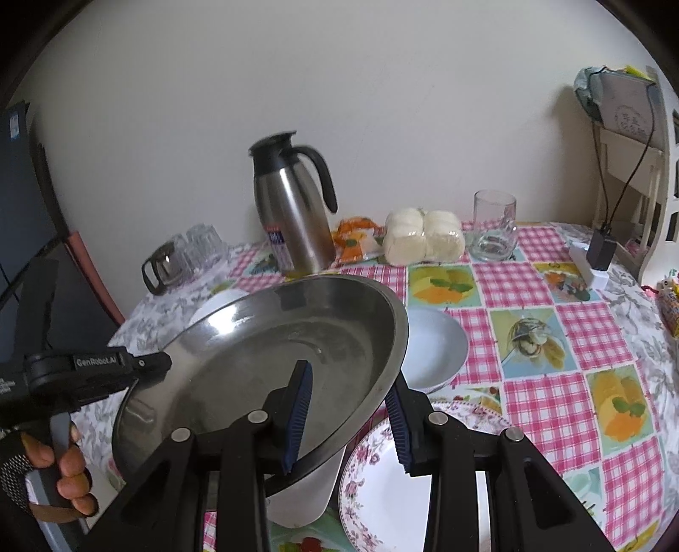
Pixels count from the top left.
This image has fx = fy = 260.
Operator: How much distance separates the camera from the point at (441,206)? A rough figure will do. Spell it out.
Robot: Fifty-seven centimetres.
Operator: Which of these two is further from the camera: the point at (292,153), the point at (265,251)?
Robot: The point at (265,251).
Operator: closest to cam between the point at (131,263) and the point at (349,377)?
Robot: The point at (349,377).
